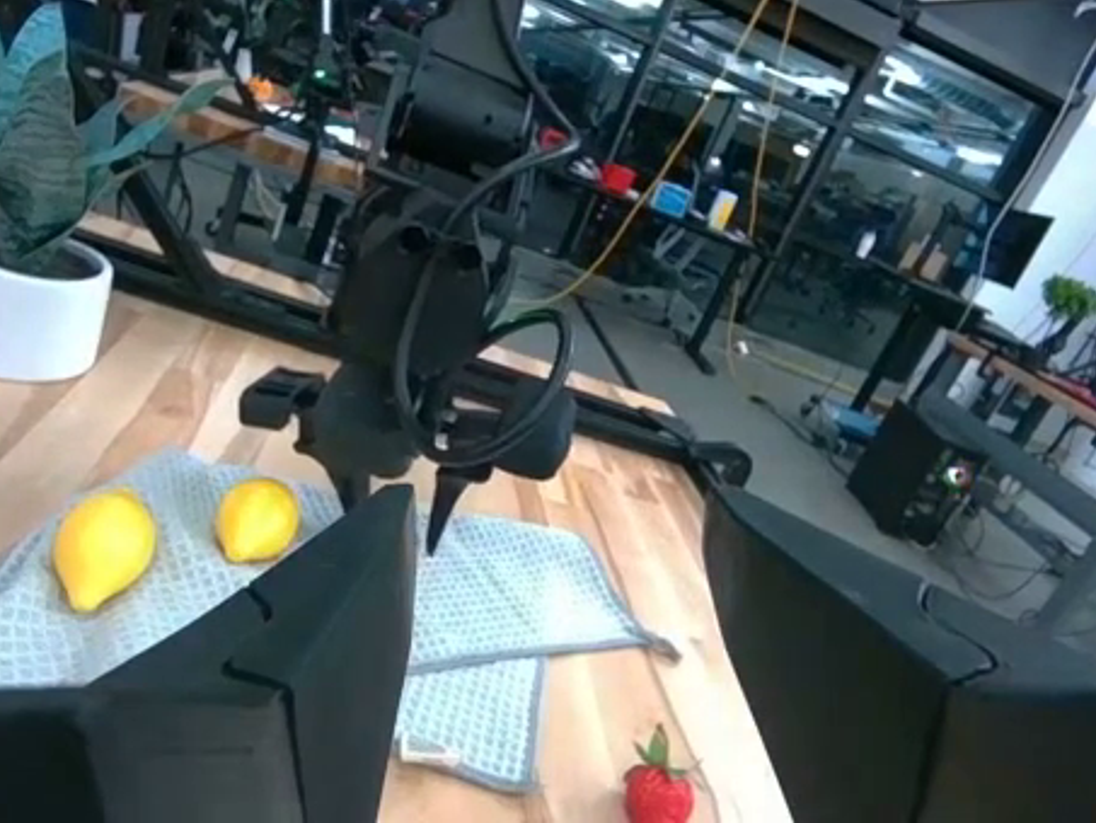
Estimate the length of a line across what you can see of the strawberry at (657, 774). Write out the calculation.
Real size ≈ 2.9 cm
Endpoints: (625, 774), (685, 774)
Size in the image = 685 - 625 = 60 px
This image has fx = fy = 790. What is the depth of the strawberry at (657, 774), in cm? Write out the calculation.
Distance from the camera = focal length * real size / size in the image = 790 * 2.9 / 60 = 38.2 cm
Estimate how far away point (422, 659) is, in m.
0.421
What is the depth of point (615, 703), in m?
0.455
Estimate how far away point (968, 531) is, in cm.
369.3
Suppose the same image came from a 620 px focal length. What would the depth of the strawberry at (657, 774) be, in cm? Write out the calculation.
Distance from the camera = focal length * real size / size in the image = 620 * 2.9 / 60 = 30.0 cm
